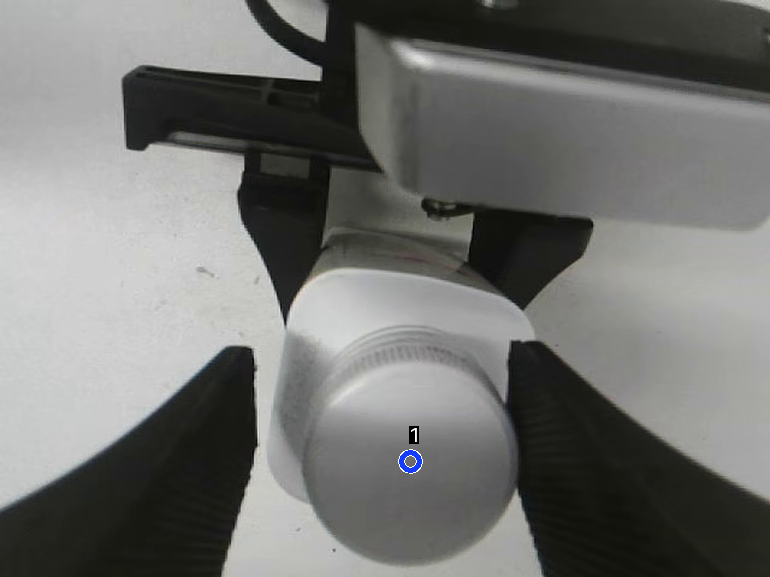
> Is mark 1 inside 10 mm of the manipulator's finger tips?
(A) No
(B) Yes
A
